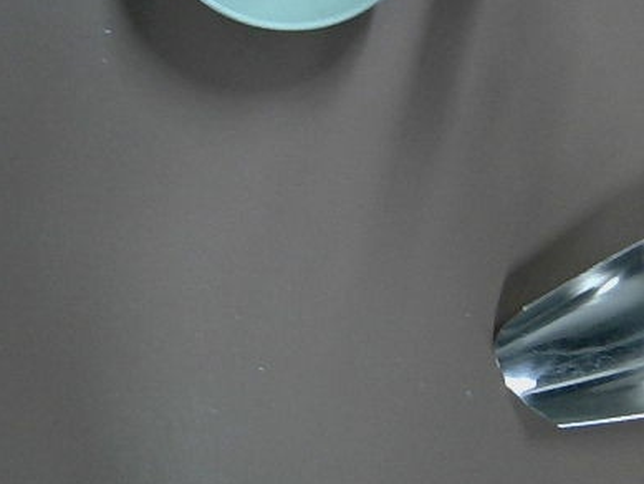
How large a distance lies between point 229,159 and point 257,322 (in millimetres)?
85

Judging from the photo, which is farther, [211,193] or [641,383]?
[641,383]

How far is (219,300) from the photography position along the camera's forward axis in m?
0.390

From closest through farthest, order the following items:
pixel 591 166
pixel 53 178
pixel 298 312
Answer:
1. pixel 53 178
2. pixel 298 312
3. pixel 591 166

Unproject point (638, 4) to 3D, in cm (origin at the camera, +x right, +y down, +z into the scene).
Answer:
(17.0, -12.9, 42.9)

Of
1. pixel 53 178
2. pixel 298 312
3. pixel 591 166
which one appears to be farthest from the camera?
pixel 591 166

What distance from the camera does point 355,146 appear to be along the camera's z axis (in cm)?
40.0

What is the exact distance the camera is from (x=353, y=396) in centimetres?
40.9

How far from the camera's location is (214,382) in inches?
15.45

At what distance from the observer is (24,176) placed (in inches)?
14.34

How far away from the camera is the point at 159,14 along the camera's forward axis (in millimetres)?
373

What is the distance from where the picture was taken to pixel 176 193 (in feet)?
1.251

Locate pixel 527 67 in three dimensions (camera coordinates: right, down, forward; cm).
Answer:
(10.9, -9.3, 41.7)

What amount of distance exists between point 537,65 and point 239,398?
236mm

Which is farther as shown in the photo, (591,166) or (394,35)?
(591,166)

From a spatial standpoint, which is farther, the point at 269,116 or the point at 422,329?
the point at 422,329

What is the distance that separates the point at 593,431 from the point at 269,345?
18.8cm

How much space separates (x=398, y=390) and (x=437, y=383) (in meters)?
0.022

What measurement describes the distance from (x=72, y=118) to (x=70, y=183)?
32 mm

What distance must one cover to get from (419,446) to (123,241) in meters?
0.191

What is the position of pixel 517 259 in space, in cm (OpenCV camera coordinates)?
(10.4, 0.9, 42.3)

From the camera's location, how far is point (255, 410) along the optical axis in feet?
1.307

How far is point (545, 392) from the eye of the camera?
0.418m
